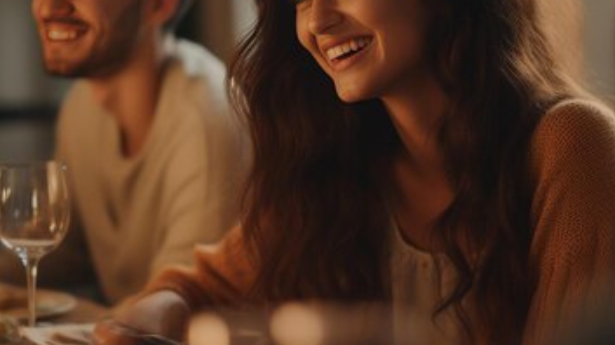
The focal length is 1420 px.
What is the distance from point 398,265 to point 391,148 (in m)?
0.17

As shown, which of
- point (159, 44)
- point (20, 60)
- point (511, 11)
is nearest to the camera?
point (511, 11)

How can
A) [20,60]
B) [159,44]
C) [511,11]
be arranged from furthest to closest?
1. [20,60]
2. [159,44]
3. [511,11]

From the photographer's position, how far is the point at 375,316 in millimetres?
1893

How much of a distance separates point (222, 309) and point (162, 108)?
2.28ft

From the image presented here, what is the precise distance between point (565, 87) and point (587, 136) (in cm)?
16

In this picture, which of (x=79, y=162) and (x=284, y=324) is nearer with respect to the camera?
(x=284, y=324)

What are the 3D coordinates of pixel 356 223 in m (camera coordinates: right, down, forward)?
(0.06, 0.07, 1.88)

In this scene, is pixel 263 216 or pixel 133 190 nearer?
pixel 263 216

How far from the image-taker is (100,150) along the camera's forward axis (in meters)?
2.72

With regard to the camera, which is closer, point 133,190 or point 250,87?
point 250,87

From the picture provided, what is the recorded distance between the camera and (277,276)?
1912 millimetres

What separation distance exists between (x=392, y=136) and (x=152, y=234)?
2.55 ft

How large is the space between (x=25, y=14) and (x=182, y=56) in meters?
2.97

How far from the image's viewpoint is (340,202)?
6.22 feet

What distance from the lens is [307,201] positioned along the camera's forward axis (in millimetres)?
1905

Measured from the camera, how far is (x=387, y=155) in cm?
193

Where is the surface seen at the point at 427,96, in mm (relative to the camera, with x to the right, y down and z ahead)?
(153, -97, 1809)

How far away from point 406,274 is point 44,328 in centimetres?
47

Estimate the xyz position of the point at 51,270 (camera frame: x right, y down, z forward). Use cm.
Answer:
(-49, 19, 272)

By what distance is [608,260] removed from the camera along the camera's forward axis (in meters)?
1.58

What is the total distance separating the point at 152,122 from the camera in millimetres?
2580

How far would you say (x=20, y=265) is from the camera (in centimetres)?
266
